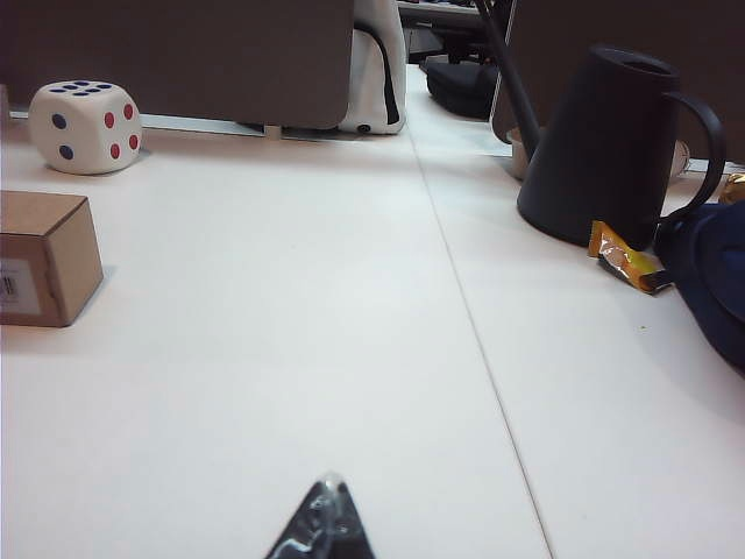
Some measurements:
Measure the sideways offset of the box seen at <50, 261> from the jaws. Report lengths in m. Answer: left by 0.195
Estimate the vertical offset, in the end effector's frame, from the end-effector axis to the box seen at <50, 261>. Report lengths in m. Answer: down by 0.079
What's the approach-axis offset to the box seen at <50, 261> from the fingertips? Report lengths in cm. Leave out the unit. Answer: 21.5
